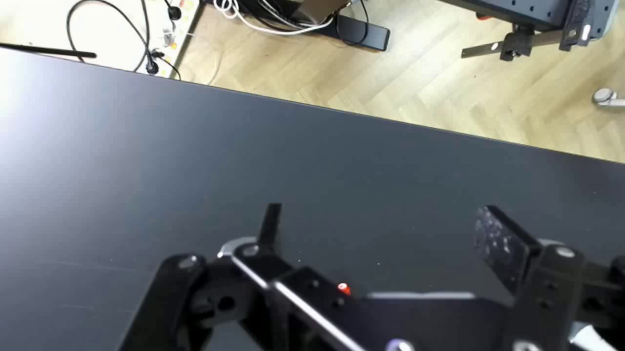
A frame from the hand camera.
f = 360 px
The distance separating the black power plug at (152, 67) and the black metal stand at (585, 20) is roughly 106 cm.
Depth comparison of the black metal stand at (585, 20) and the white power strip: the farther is the white power strip.
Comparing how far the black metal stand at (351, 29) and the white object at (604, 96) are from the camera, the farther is the white object.
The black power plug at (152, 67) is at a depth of 109 cm.
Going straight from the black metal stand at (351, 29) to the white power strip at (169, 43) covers 58 cm.
